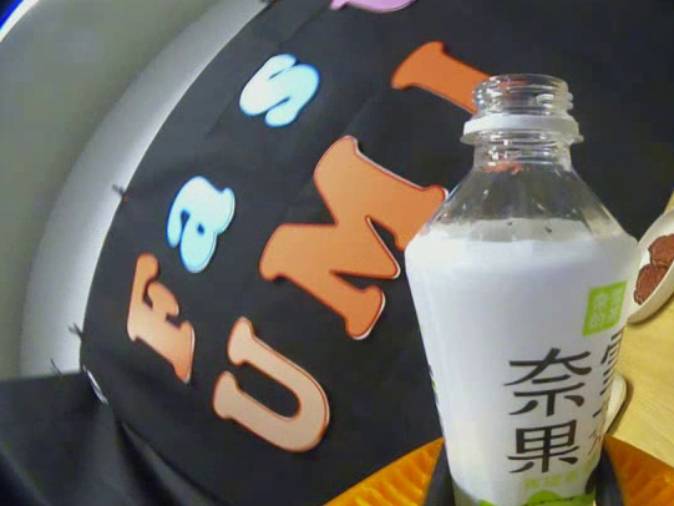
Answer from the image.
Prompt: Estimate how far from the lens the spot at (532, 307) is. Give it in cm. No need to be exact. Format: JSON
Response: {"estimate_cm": 7}

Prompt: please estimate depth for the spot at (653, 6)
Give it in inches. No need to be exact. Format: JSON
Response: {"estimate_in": 24}

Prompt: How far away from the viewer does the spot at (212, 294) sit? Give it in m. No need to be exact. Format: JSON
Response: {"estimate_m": 0.90}

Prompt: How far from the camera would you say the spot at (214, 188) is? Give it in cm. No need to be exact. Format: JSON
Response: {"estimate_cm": 96}

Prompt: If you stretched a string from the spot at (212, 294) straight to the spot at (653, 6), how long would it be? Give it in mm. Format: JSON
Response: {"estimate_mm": 1323}

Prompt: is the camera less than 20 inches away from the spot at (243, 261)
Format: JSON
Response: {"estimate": false}

